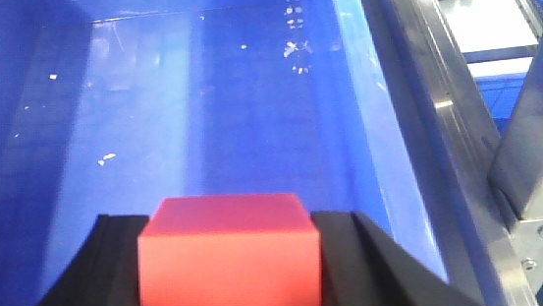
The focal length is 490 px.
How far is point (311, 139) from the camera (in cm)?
46.0
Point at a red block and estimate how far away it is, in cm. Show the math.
Location: (230, 264)
Opposite edges: (139, 280), (319, 280)
Span in the image = 319 - 139 = 180 px
Real span ≈ 3.4 cm
Depth = focal length × real span / span in the image = 490 × 3.4 / 180 = 9.3 cm
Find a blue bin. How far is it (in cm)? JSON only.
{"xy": [123, 52], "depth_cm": 56.0}
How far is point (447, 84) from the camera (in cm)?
47.4
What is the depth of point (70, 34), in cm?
58.7
